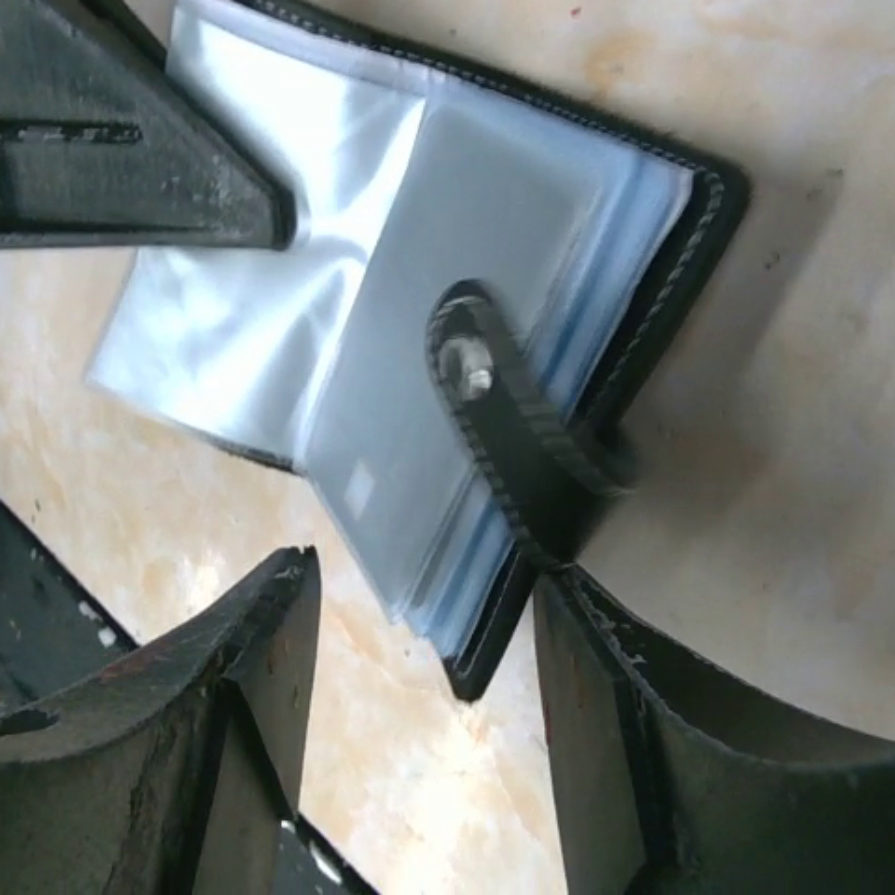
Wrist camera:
How should the gripper move laterally to line up with the snap strap at (498, 399): to the right or to the left?
right
Would moving the gripper ahead by 1 inch leave its fingertips short of the snap strap at (498, 399)?
no
Does the sleeves at (398, 317) lie more than 2.9 inches away from the gripper's fingertips in a direct line?
no
